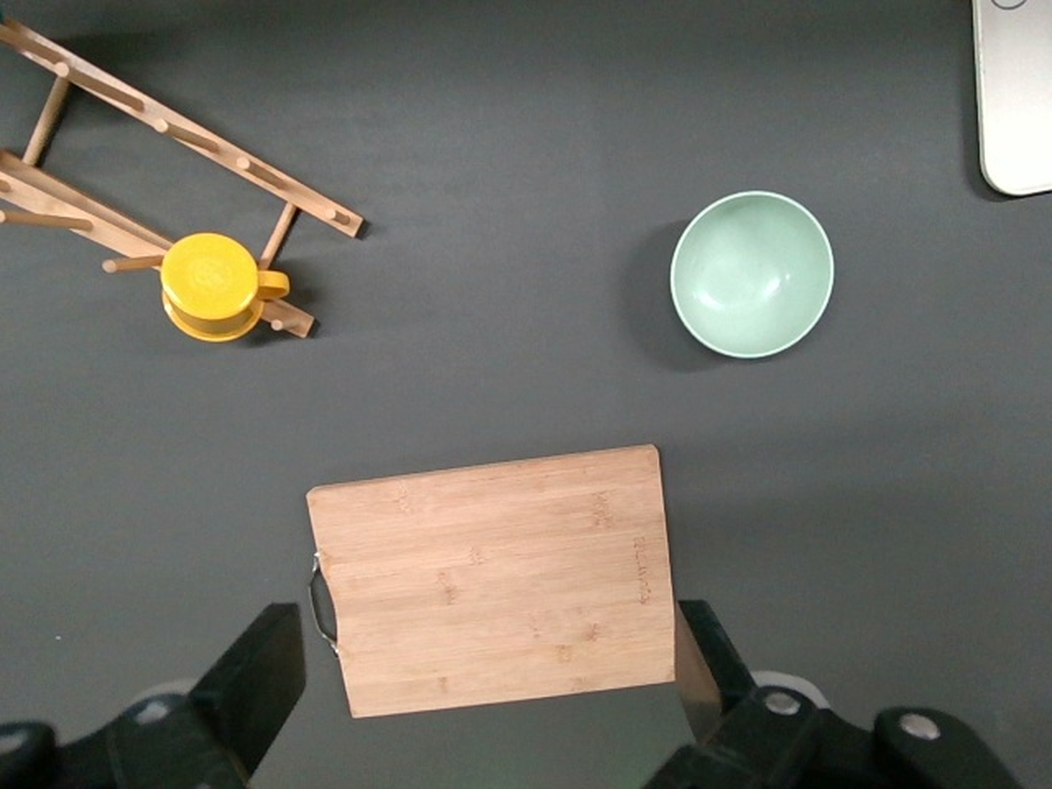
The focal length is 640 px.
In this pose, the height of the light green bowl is 4.5 centimeters.
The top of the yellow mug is 11.9 centimeters above the tabletop.
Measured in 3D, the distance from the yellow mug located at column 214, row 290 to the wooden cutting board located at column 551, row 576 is 38.2 centimeters.
